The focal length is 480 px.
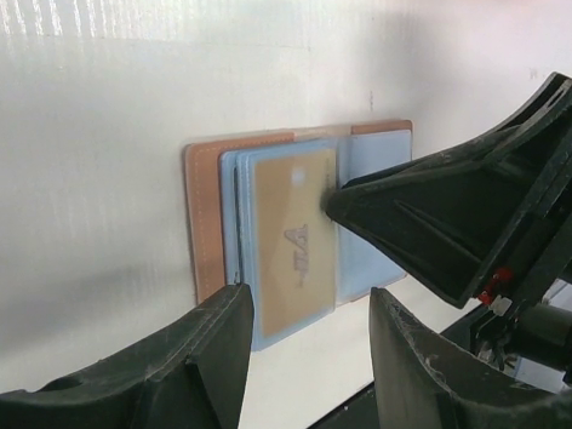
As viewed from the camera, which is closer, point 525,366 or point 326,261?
point 326,261

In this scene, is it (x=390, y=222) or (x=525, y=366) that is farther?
(x=525, y=366)

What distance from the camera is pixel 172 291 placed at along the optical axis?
0.669 feet

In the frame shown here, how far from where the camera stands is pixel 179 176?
197 millimetres

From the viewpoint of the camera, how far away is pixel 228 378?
4.43 inches

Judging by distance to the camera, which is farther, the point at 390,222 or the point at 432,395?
the point at 390,222

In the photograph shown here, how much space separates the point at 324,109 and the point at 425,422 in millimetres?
205

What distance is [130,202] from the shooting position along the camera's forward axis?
0.606ft

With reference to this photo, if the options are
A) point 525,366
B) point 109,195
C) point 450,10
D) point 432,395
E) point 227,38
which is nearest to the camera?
point 432,395

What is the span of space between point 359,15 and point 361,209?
104 millimetres

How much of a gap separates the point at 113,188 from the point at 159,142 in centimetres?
2.5

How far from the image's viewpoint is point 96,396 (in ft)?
0.202

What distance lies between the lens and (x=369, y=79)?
0.870 feet

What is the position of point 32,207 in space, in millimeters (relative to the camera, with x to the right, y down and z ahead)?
(-84, -2, 163)

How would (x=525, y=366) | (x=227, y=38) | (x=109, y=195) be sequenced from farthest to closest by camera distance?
1. (x=525, y=366)
2. (x=227, y=38)
3. (x=109, y=195)

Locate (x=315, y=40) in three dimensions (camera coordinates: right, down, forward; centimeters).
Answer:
(1.5, -8.4, 23.4)

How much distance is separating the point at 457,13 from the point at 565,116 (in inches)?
6.78

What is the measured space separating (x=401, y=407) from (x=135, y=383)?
0.139 ft

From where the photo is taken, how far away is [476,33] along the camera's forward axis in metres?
0.336

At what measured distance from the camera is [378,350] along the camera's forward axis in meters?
0.109

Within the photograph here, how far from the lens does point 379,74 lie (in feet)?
0.890

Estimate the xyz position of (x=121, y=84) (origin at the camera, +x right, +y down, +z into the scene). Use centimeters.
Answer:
(-5.8, -4.6, 17.6)

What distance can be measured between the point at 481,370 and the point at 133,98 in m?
0.151
